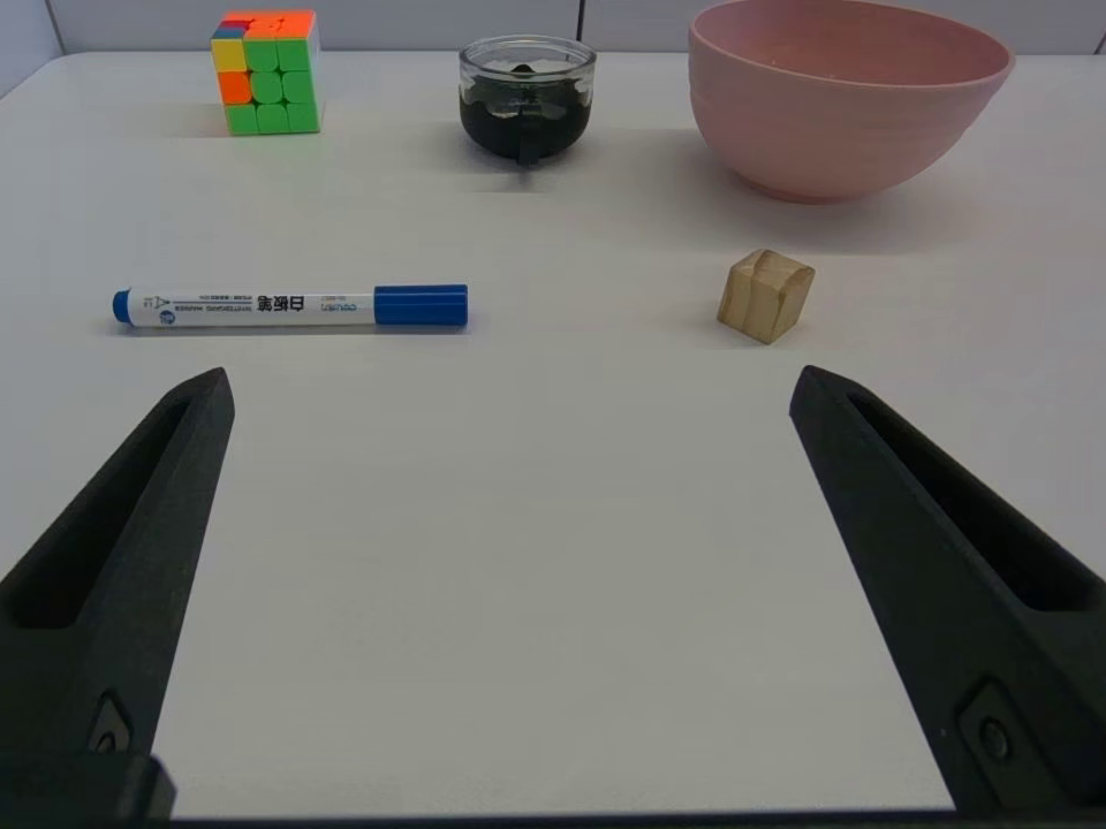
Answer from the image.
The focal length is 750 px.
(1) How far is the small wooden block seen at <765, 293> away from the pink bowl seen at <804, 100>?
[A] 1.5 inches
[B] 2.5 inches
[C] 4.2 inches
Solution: C
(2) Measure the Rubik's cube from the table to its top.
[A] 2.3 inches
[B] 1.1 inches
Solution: A
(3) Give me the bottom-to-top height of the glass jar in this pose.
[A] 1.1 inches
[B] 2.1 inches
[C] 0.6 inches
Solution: B
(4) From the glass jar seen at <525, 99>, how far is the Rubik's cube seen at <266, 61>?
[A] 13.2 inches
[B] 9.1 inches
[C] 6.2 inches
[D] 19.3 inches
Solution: C
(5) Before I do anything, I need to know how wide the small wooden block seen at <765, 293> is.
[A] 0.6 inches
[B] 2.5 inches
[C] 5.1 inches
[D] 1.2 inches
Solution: D
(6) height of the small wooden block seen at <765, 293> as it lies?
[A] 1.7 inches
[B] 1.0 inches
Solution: B
